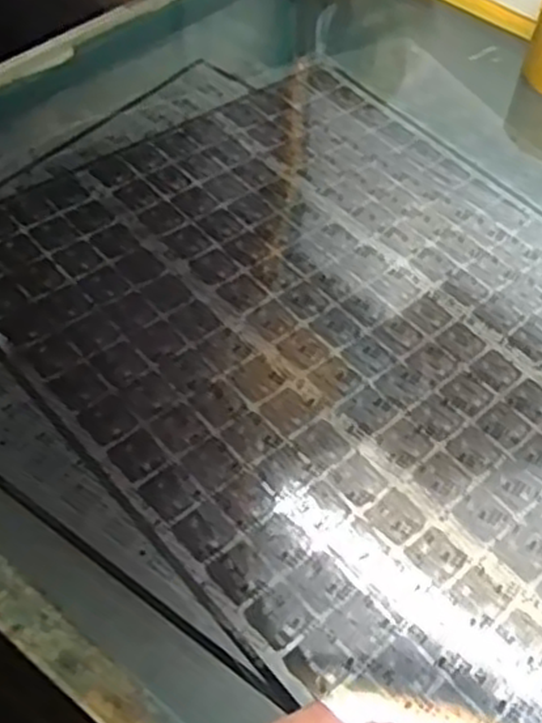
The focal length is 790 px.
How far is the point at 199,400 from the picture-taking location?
1.400ft

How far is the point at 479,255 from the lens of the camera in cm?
50.8

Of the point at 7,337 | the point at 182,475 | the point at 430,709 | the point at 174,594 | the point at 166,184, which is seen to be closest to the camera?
the point at 430,709

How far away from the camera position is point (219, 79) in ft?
2.01

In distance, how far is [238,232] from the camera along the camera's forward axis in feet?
1.68

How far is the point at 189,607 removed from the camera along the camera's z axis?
14.08 inches

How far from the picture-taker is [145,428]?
0.41 m

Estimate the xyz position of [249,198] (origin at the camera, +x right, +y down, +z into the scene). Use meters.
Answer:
(-0.014, -0.109, 0.532)

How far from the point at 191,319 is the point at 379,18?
0.61 meters

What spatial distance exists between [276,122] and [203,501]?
1.036 feet

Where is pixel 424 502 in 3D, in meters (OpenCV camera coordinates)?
(0.078, 0.071, 0.392)

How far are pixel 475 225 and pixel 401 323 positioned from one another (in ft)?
0.36

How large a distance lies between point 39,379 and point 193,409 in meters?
0.08

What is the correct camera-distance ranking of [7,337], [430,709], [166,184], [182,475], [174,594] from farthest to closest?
[166,184] → [7,337] → [182,475] → [174,594] → [430,709]

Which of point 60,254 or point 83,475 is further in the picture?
point 60,254

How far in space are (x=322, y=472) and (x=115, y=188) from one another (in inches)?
9.91

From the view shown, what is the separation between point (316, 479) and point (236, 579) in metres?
0.07

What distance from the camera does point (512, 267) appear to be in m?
0.50

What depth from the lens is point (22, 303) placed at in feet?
1.53

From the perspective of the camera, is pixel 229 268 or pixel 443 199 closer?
pixel 229 268

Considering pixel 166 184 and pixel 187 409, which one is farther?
pixel 166 184

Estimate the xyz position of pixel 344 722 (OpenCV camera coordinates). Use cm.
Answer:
(2.8, 13.4, 29.0)

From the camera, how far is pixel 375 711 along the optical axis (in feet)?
0.96
